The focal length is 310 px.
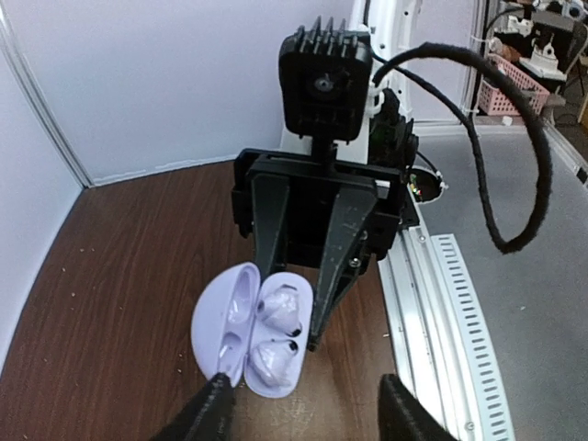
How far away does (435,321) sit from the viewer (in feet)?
1.177

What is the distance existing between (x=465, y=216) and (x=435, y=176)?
10.3 centimetres

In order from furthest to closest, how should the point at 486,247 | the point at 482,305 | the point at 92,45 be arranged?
the point at 92,45 > the point at 486,247 > the point at 482,305

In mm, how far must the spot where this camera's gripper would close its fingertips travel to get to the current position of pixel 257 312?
32

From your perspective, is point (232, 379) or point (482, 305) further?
point (482, 305)

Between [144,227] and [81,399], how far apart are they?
0.338m

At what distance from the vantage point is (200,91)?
589 mm

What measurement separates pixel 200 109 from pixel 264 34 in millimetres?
218

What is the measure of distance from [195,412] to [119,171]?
2.747ft

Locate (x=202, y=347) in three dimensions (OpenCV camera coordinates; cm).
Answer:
(-3.3, 3.9, 9.5)

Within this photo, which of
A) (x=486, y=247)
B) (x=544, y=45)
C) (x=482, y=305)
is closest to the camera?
(x=482, y=305)

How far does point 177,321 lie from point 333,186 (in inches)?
13.92

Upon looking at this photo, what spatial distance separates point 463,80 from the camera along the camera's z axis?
0.568 metres

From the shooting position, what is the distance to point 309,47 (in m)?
0.100

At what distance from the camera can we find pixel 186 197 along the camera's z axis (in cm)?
58.8

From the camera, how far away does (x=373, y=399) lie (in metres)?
0.311

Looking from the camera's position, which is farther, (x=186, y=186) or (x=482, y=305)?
(x=186, y=186)

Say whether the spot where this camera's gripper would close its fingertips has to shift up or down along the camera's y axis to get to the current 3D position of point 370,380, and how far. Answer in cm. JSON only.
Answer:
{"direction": "down", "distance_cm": 12.3}

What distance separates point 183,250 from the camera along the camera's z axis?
1.631 ft

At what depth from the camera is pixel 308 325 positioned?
11.1cm

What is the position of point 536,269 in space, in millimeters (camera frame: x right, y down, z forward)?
(355, 60, 376)

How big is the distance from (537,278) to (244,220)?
1.406 ft

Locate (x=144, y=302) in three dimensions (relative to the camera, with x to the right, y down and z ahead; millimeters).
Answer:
(-248, 115, 437)

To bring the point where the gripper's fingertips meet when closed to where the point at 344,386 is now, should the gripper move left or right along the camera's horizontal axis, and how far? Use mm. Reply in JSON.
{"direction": "right", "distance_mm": 48}

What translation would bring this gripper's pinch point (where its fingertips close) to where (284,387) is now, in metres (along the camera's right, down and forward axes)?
(-0.008, 0.004, 0.009)

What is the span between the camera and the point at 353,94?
0.113m

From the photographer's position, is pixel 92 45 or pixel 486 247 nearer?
pixel 486 247
